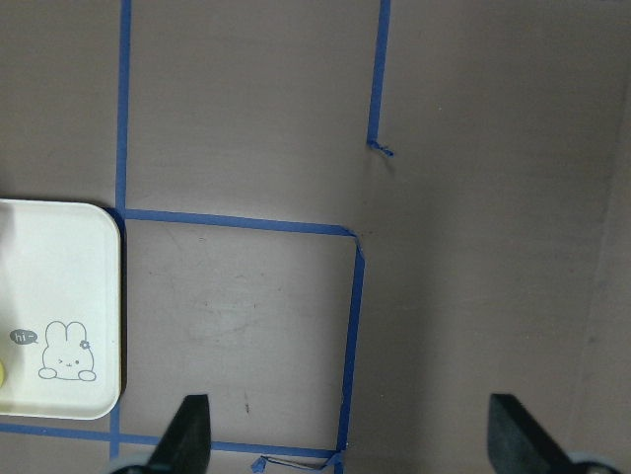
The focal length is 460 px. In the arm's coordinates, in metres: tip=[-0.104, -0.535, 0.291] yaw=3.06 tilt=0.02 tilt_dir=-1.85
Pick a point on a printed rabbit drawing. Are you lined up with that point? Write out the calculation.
Printed rabbit drawing: at (66, 357)
Where the gripper would land: (331, 269)
Offset right in the image ≈ -0.276 m
Offset up in the image ≈ -0.086 m
Image right, in the arm's axes = (cos(yaw), sin(yaw)) = (cos(3.06), sin(3.06)) = (-0.997, 0.082)
Image up, in the arm's axes = (-sin(yaw), cos(yaw)) = (-0.082, -0.997)
Move = offset right × image right + offset up × image up = -0.276 × (-0.997, 0.082) + (-0.086) × (-0.082, -0.997) = (0.282, 0.063) m
Goal = tip + move = (-0.104, -0.535) + (0.282, 0.063) = (0.178, -0.472) m
Length of the move = √(0.282² + 0.063²) = 0.289 m
Lined up (within 0.02 m)? 0.289 ≥ 0.02, so no
